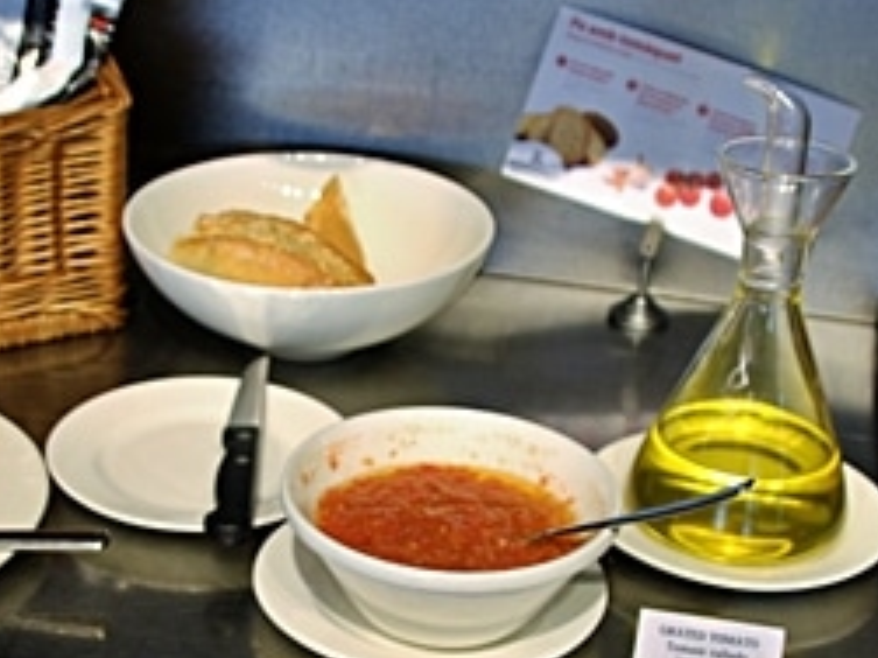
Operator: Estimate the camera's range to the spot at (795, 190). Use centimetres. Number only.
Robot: 135.9
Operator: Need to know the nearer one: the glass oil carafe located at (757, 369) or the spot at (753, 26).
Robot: glass oil carafe located at (757, 369)
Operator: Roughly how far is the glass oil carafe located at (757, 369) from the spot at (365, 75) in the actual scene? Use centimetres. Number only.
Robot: 43.0
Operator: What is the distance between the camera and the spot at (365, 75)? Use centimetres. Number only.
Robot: 175.4
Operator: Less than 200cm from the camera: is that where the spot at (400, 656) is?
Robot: yes
